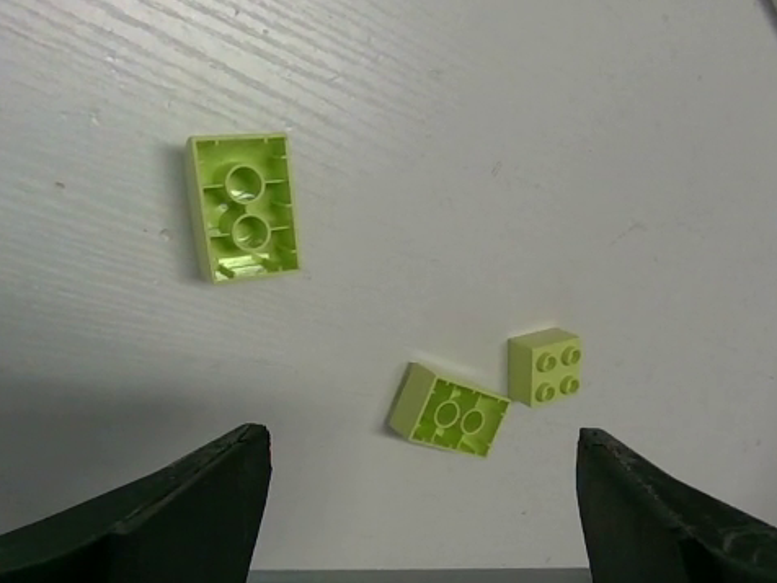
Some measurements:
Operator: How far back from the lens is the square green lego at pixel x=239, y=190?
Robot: 21.2 centimetres
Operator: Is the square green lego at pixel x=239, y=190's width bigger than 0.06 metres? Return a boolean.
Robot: False
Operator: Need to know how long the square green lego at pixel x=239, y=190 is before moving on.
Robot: 4.7 centimetres
